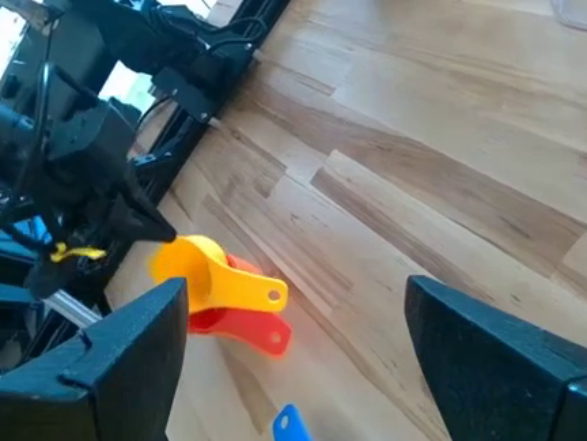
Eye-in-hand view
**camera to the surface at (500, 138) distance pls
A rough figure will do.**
Approximately 36 centimetres

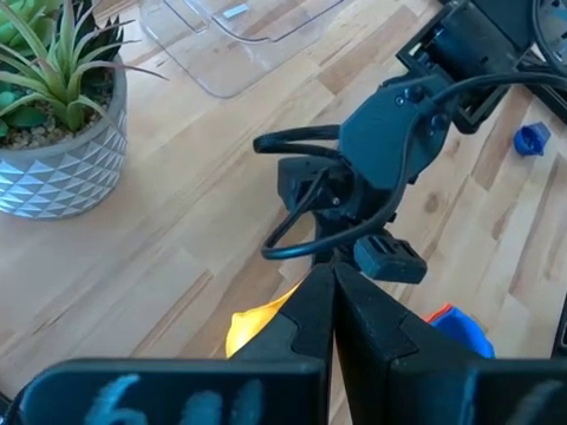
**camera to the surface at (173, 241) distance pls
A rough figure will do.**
Approximately 38 centimetres

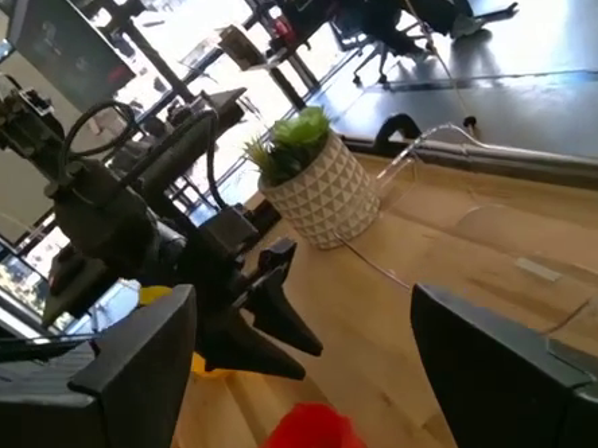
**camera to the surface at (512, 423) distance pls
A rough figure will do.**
Approximately 7 centimetres

